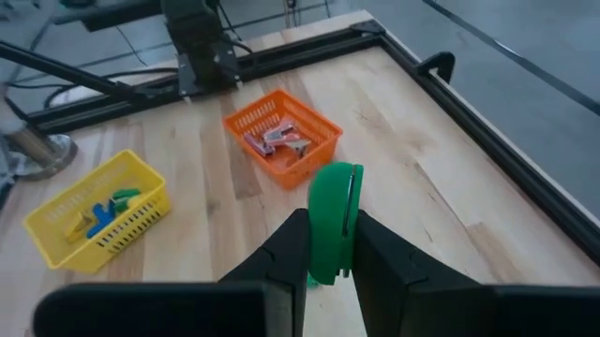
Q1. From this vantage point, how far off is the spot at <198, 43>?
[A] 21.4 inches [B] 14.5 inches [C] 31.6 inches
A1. A

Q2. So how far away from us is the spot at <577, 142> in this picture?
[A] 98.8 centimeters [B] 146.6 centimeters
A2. B

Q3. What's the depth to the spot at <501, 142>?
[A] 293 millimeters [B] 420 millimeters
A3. B

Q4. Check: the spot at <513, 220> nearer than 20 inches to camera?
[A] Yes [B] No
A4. A

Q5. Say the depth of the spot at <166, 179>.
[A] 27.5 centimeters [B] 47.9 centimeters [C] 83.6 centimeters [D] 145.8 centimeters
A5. B

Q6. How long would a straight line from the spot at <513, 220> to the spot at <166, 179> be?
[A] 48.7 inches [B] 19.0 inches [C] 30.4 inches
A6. B

